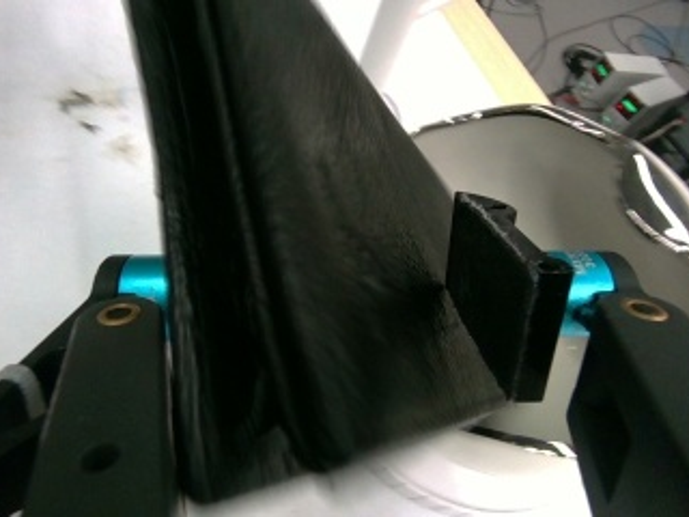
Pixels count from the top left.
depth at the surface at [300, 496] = 189 mm
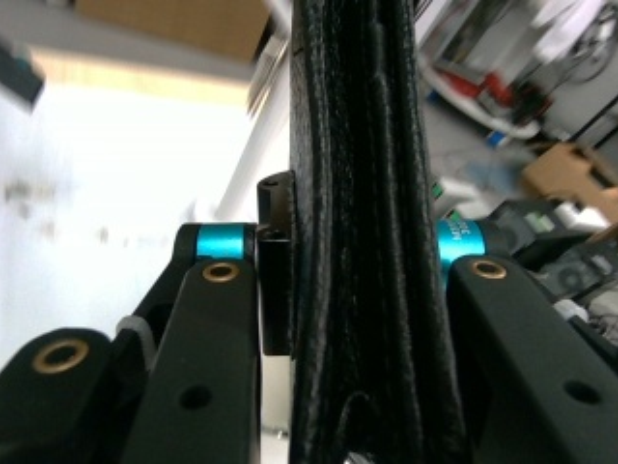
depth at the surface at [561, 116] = 2844 mm
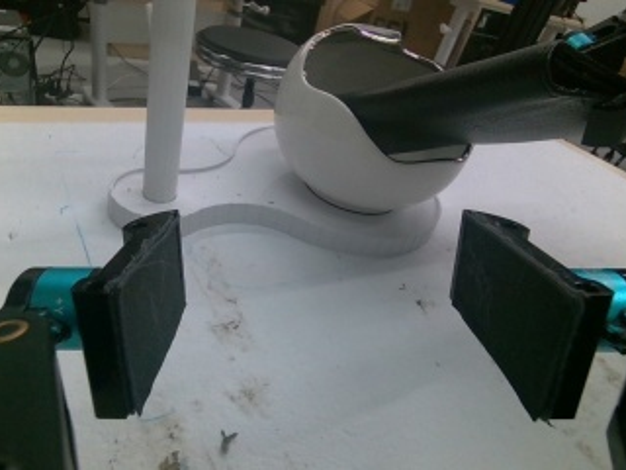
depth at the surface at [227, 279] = 232 mm
